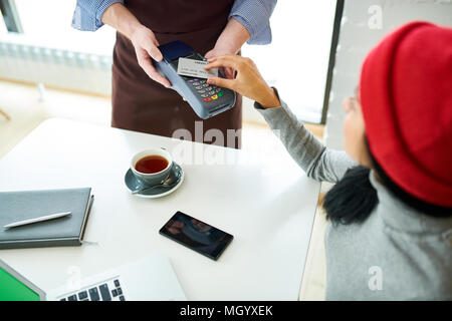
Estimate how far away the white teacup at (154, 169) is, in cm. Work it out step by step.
Edge pixels: (130, 165), (173, 165)
Physical size across the view ≈ 9.2 cm
Size in the image = 173 - 130 = 43 px
Focal length ≈ 390 px
Depth = focal length * physical size / size in the image = 390 * 9.2 / 43 = 83.4 cm
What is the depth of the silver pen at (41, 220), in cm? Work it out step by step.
Edge pixels: (3, 227), (71, 213)
Physical size across the view ≈ 13.5 cm
Size in the image = sqrt((71 - 3)^2 + (227 - 213)^2) = 69 px
Depth = focal length * physical size / size in the image = 390 * 13.5 / 69 = 76.3 cm
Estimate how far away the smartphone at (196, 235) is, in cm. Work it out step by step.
Edge pixels: (167, 220), (225, 248)
Physical size across the view ≈ 12.4 cm
Size in the image = sqrt((225 - 167)^2 + (248 - 220)^2) = 64 px
Depth = focal length * physical size / size in the image = 390 * 12.4 / 64 = 75.6 cm
